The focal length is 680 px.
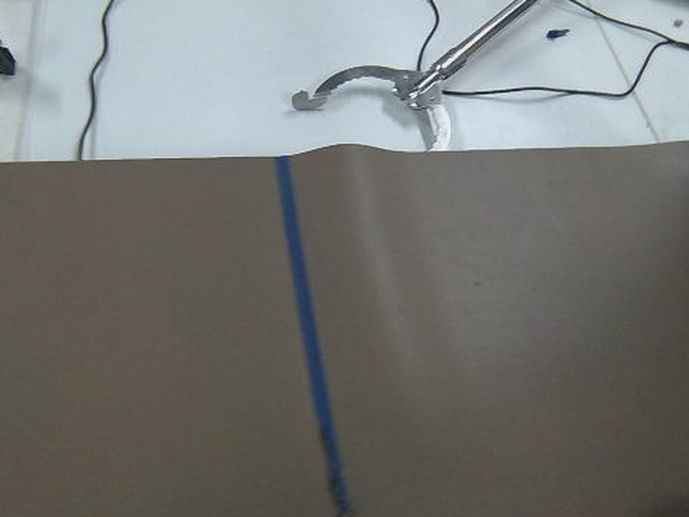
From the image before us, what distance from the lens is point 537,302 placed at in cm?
46.0

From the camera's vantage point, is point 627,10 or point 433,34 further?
point 627,10

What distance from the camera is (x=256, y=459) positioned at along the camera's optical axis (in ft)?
1.245

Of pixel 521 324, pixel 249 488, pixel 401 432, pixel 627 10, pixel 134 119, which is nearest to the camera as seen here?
pixel 249 488

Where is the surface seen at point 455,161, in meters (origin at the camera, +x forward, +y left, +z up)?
(0.514, -0.084, 0.073)

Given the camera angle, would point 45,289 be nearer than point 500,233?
Yes

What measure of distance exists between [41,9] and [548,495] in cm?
65.1

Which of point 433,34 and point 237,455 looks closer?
point 237,455

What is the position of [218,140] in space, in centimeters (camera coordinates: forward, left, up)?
(63.0, 11.8, 11.1)

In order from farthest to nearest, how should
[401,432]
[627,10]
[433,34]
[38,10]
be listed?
[627,10], [433,34], [38,10], [401,432]

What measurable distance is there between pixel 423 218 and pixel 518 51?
1.188 ft

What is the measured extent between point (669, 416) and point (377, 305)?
0.195 metres

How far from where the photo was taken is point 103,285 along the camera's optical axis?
0.421m

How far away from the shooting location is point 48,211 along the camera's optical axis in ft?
1.450

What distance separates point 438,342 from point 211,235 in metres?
0.165

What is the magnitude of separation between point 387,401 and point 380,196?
15.2 centimetres

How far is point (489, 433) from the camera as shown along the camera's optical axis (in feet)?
1.337

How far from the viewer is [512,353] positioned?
0.438 metres

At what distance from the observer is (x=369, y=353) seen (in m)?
0.423

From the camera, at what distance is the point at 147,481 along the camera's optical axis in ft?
1.198

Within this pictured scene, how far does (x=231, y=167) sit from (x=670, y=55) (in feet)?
1.871

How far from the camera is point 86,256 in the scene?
0.429 meters

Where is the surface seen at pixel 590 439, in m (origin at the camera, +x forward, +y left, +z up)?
(0.414, -0.149, -0.110)
